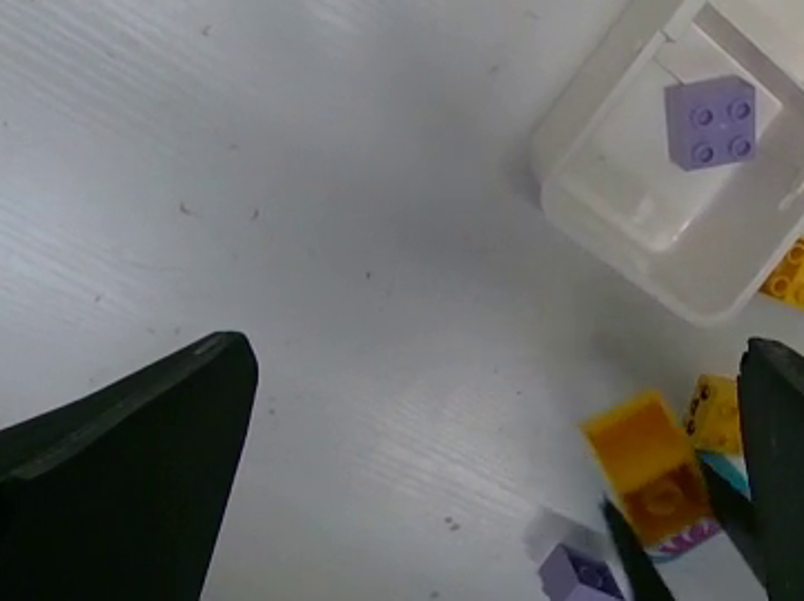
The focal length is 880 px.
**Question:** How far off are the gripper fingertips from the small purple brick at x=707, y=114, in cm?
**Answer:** 22.8

